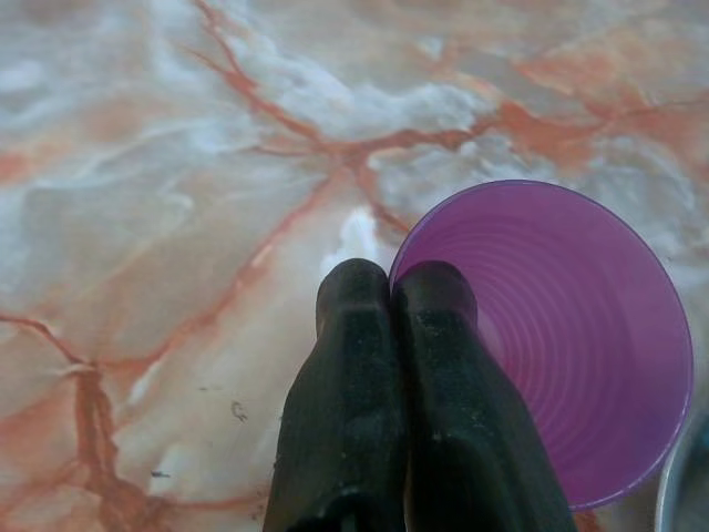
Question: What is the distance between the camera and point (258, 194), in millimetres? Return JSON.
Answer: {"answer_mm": 210}

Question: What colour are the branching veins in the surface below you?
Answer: Reddish-orange

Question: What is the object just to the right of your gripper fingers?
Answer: A purple cup

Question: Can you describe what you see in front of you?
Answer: I see a marble-patterned surface in white, grey and beige with reddish-orange veins. My two dark gripper fingers reach in from the bottom, close together, and overlap the left side of an open purple cup. Part of a metallic-looking rim shows at the lower right edge.

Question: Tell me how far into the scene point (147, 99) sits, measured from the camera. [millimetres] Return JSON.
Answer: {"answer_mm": 233}

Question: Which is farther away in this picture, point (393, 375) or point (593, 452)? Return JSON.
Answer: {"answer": "point (593, 452)"}

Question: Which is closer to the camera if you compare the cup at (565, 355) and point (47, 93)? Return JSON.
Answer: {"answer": "cup at (565, 355)"}

